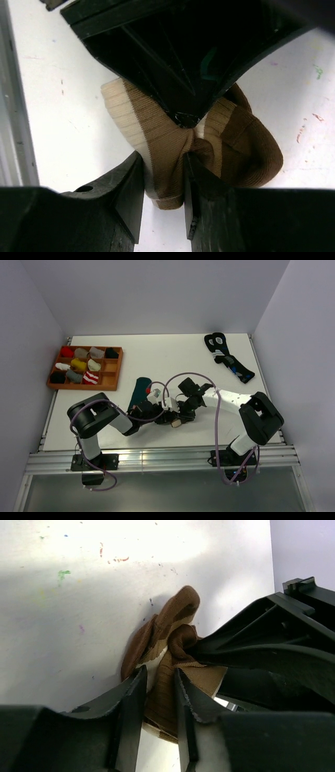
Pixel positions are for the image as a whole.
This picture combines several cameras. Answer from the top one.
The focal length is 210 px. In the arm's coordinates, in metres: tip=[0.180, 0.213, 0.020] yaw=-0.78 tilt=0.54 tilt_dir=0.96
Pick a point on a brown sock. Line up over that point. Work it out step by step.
Brown sock: pixel (220, 142)
Going straight down, the gripper lands at: (164, 150)
Gap right in the picture ≈ 0.039 m
Gap up in the picture ≈ 0.010 m
Picture right, in the arm's axes = (cos(yaw), sin(yaw)) = (cos(-0.78), sin(-0.78)) = (0.711, -0.703)
Picture up, in the arm's axes = (-sin(yaw), cos(yaw)) = (0.703, 0.711)
Move = gap right × picture right + gap up × picture up = 0.039 × (0.711, -0.703) + 0.010 × (0.703, 0.711) = (0.035, -0.020) m
Target = tip + move = (0.180, 0.213) + (0.035, -0.020) = (0.215, 0.193) m
Length of the move = √(0.035² + (-0.020)²) = 0.040 m
Lined up to begin with (within 0.02 m)? 0.040 ≥ 0.02, so no
